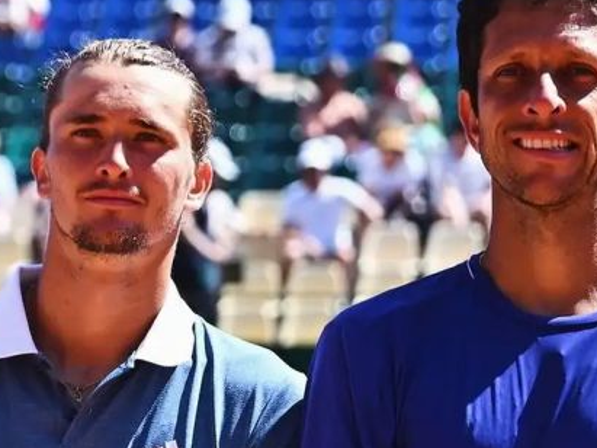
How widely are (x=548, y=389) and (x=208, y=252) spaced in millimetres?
7983

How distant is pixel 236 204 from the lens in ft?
43.7

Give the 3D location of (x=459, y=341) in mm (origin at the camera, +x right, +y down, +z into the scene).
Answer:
(266, 193, 3432)

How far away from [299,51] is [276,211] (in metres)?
2.79

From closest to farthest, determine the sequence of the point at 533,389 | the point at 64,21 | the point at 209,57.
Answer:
the point at 533,389, the point at 209,57, the point at 64,21

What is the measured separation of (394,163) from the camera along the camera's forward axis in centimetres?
1209

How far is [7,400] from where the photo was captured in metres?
3.82

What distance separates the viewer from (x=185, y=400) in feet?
12.6

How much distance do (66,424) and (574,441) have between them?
1.00m

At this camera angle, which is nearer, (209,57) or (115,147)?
(115,147)

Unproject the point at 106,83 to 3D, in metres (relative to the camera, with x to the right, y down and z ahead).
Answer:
(-0.36, -0.26, 3.86)

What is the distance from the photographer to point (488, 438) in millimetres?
3307

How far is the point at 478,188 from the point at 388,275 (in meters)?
0.86

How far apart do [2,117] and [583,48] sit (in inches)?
474

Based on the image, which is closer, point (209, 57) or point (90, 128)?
point (90, 128)

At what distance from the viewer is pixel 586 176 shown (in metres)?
3.41

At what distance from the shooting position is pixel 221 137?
1394 centimetres

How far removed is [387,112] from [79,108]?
8.85 metres

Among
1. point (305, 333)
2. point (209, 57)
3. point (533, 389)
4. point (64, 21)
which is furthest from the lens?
point (64, 21)

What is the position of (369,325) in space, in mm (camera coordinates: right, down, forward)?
(119, 169, 3486)

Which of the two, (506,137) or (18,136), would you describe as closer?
(506,137)

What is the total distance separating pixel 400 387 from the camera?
3420 mm

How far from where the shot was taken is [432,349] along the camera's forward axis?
3.44 m
